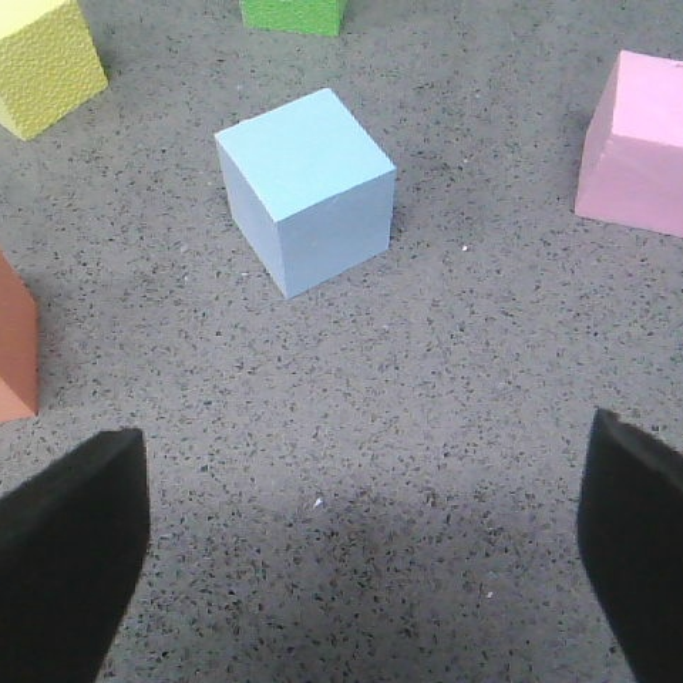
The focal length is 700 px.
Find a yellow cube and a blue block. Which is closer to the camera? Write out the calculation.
Yellow cube: pixel (19, 57), depth ~ 35.8 cm
Blue block: pixel (308, 177), depth ~ 30.1 cm
Compare the depths: 30.1 < 35.8
Closer to the camera: blue block
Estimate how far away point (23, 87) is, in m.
0.369
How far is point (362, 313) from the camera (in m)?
0.336
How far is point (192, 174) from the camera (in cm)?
38.0
